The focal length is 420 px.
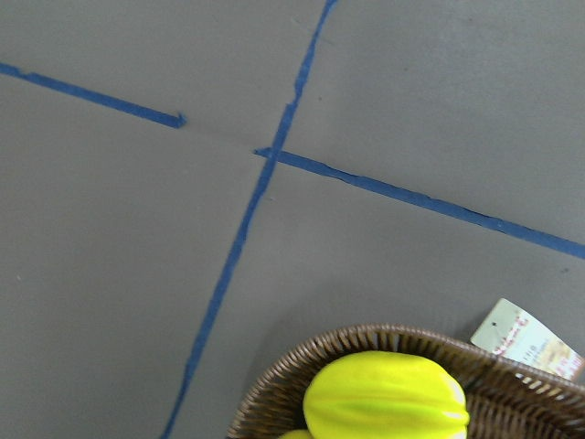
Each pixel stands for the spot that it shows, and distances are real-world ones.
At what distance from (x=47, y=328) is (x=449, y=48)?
1.380 feet

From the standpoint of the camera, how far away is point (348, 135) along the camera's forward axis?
0.351 metres

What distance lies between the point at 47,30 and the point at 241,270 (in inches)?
12.00

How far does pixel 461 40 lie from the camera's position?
13.60 inches

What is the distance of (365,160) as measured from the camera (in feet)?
1.137

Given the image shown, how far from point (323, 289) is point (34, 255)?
0.869ft

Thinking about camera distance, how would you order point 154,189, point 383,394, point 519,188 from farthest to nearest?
point 154,189 > point 519,188 > point 383,394

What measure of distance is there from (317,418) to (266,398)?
0.047 metres

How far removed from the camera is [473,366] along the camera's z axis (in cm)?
28.4

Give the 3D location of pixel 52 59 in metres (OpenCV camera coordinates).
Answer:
(-0.232, -0.152, 0.405)

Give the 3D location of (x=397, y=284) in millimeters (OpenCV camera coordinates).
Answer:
(81, 52, 332)

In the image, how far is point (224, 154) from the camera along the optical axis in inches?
14.43

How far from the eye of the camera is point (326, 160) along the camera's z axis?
1.154 feet

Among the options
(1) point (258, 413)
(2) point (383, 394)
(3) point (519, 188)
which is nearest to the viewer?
(2) point (383, 394)

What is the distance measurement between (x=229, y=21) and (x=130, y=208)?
0.190 m

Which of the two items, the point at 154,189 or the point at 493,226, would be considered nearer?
the point at 493,226

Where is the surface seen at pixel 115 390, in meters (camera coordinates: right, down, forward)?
(-0.151, 0.147, 0.358)

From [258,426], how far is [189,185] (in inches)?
7.91

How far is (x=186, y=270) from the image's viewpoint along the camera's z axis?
36.0 centimetres

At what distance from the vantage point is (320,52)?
0.363 metres

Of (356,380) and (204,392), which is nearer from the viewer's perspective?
(356,380)

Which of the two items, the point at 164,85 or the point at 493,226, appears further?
the point at 164,85

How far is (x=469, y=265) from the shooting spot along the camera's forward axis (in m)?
0.325
